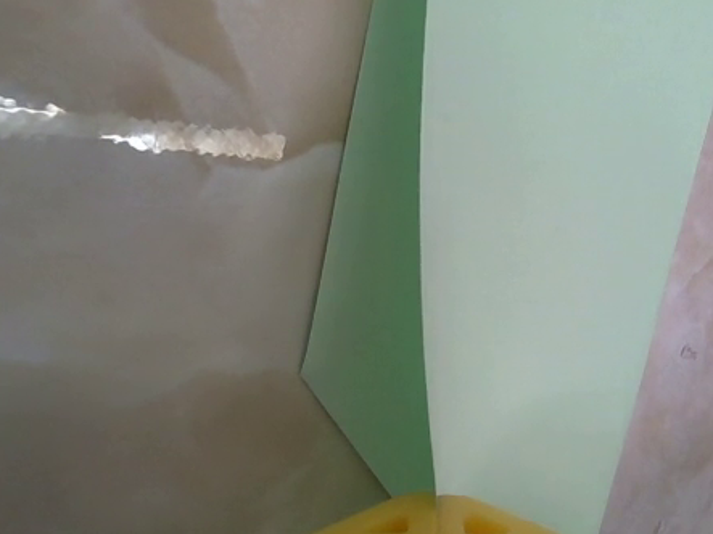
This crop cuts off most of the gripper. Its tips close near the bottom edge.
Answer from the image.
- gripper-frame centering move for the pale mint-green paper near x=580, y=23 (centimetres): right: 2.6 / up: 6.6
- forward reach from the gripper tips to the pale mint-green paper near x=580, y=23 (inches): 2.2
